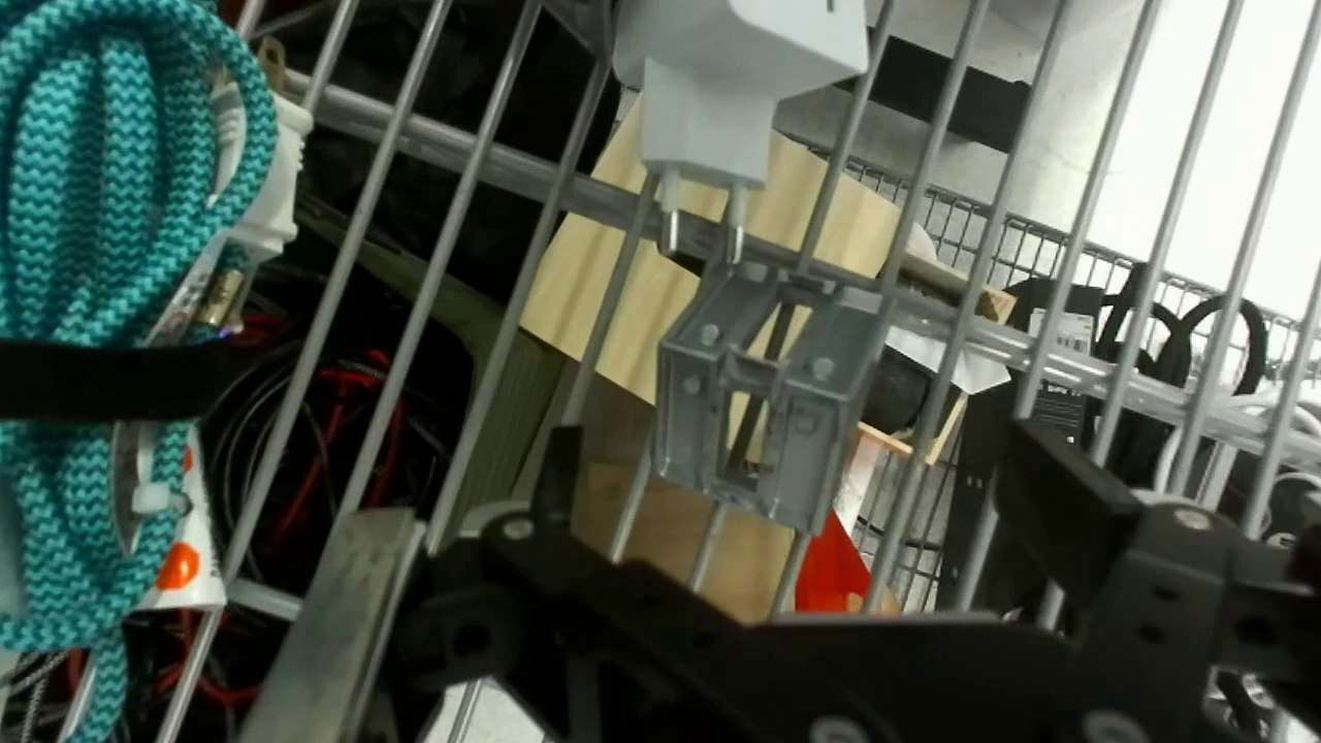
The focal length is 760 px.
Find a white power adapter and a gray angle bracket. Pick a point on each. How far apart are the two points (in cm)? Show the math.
White power adapter: at (717, 58), depth ≈ 15.3 cm
Gray angle bracket: at (809, 385), depth ≈ 16.4 cm
Gap across the image ≈ 7.0 cm
Depth gap = 16.4 − 15.3 = 1.1 cm
Distance = √(gap across the image² + depth gap²) = √(7.0² + 1.1²) = 7.1 cm
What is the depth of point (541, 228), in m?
0.182
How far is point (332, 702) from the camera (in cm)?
8.1
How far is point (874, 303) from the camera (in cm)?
18.0
